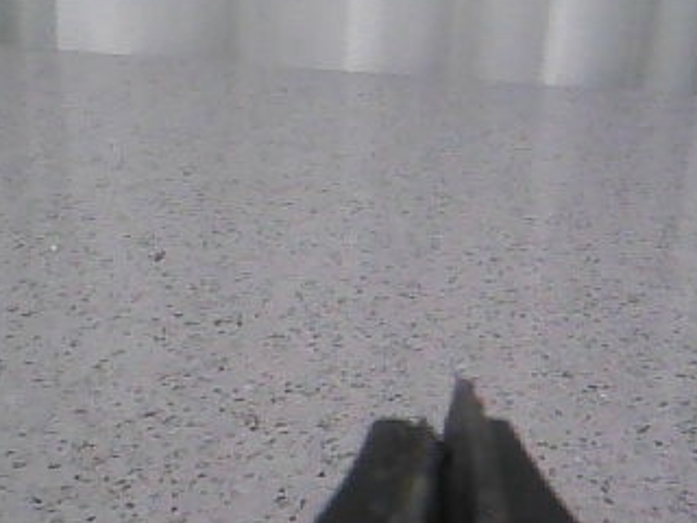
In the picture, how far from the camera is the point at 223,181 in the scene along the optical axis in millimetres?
485

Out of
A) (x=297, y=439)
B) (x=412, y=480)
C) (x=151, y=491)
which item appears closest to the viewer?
(x=412, y=480)

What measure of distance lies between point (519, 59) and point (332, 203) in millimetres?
298

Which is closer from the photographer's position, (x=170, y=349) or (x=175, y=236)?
(x=170, y=349)

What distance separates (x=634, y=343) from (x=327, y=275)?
114 millimetres

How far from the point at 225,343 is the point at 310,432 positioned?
58 mm

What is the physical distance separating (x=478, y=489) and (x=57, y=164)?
0.426 meters

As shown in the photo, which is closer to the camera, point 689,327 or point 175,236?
point 689,327

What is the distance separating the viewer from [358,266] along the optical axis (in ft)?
1.320

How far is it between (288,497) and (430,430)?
0.515ft

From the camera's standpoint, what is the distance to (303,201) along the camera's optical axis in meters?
0.466

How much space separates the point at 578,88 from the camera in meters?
0.697

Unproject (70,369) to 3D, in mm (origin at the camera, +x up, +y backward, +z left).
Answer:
(-31, -322, 81)

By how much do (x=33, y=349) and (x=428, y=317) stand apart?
0.125 metres

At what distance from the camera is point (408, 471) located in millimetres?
105

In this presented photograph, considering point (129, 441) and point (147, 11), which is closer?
point (129, 441)

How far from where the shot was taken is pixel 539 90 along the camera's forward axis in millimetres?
685

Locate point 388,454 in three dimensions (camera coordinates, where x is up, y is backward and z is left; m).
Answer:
(-0.020, -0.110, -0.004)

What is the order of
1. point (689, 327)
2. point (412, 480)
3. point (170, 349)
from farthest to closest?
point (689, 327), point (170, 349), point (412, 480)

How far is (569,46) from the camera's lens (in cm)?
69.5

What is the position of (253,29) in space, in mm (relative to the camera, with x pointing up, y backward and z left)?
(152, -710, 62)

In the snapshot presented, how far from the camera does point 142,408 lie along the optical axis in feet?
0.998

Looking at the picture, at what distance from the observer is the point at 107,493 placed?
0.875ft
